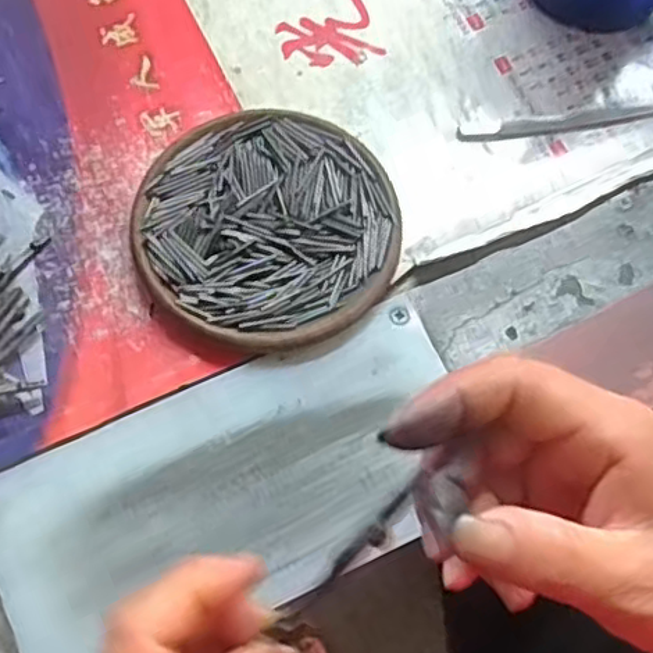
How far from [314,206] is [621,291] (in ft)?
0.478

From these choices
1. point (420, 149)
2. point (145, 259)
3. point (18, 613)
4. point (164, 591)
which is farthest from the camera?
point (420, 149)

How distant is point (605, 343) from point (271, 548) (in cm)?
16.9

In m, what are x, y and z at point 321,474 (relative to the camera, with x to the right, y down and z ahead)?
(-0.002, 0.060, 0.322)

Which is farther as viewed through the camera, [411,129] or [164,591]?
[411,129]

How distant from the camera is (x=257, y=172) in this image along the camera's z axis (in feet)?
1.177

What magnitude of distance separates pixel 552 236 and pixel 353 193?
97 mm

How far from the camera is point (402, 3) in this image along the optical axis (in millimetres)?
409

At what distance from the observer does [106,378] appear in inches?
13.18

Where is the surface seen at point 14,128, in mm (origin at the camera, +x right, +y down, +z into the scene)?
(-147, -94, 372)

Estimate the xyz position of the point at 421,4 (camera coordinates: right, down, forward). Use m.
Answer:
(0.049, -0.167, 0.410)

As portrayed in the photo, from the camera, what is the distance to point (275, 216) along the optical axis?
35.5 centimetres

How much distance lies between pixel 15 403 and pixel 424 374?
171 mm

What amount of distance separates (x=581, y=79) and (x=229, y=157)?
0.183 m

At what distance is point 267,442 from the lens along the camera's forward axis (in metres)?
0.325

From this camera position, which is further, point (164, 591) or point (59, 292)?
point (59, 292)

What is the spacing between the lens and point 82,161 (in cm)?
36.8

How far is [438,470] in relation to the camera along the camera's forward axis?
249 mm

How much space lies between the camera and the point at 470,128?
1.259ft

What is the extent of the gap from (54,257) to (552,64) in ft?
0.856

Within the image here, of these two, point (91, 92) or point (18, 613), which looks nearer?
point (18, 613)

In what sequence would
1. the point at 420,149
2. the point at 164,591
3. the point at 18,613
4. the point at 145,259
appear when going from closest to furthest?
the point at 164,591 < the point at 18,613 < the point at 145,259 < the point at 420,149

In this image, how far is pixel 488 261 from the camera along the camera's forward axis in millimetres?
364
